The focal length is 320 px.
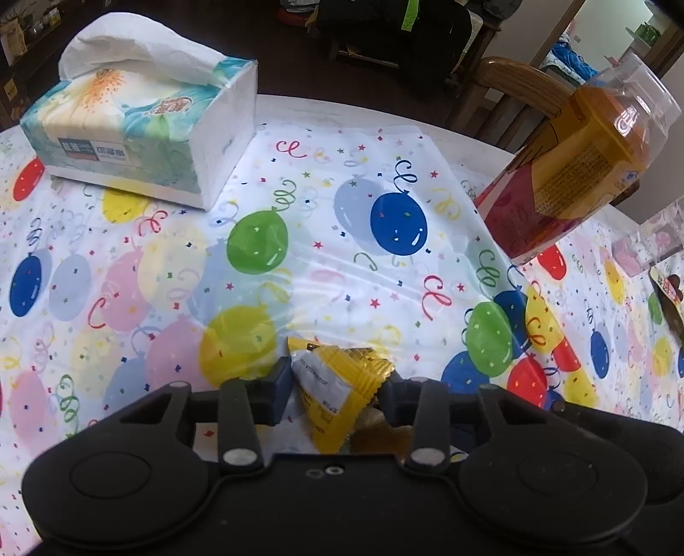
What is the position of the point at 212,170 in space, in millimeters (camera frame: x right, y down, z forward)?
(-74, -72, 171)

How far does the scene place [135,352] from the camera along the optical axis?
6.01 inches

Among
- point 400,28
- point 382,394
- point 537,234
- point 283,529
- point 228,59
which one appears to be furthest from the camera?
point 400,28

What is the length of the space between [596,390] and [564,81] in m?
3.270

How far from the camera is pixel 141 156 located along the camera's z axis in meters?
0.142

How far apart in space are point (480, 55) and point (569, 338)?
1.799 m

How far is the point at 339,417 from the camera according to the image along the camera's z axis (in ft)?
0.434

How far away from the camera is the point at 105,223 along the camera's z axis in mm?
174

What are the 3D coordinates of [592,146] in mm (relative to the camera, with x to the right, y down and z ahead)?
(143, -80, 120)

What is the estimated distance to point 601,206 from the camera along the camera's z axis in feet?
0.479

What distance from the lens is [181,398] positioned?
0.274ft

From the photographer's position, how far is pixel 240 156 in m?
0.209

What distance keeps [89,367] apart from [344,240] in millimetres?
180

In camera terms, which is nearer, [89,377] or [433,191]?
[89,377]

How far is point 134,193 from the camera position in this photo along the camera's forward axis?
186 mm

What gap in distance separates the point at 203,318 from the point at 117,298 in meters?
0.059

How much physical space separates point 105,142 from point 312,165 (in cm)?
14.5

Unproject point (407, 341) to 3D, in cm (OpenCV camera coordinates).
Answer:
(4.3, 3.1, 18.8)

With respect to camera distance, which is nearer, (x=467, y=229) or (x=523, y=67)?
(x=467, y=229)

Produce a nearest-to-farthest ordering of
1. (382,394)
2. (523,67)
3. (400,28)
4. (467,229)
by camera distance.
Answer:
1. (382,394)
2. (467,229)
3. (523,67)
4. (400,28)

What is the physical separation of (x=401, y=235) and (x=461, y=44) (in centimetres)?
154.9

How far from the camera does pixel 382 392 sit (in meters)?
0.124

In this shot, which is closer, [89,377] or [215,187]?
[89,377]
